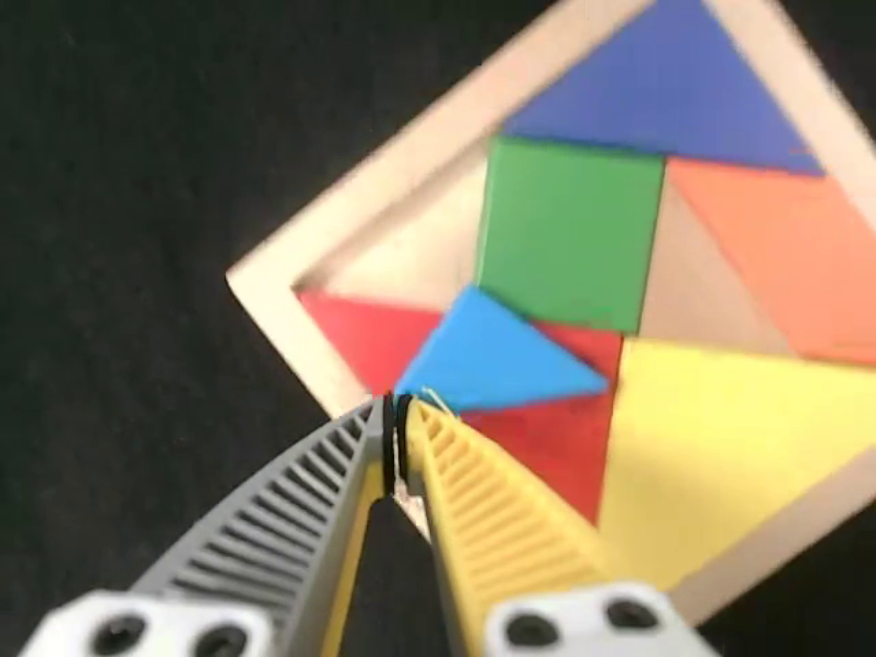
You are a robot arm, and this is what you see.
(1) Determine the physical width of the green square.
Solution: approx. 1.4 in
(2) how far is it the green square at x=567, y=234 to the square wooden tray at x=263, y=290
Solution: approx. 2.6 in
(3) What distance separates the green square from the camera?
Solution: approx. 5.1 in
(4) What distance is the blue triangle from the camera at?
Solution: approx. 5.0 in
